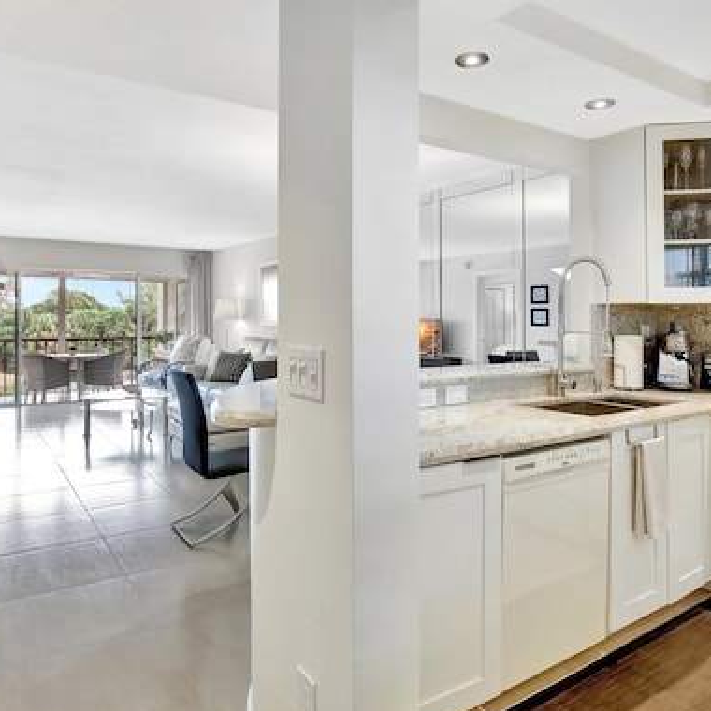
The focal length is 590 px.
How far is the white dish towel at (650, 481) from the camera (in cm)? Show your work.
Edges: (650, 438), (651, 537)
True size ≈ 37.9 cm
Size in the image = sqrt((651 - 650)^2 + (537 - 438)^2) = 99 px
Depth = focal length * true size / size in the image = 590 * 37.9 / 99 = 225.9 cm
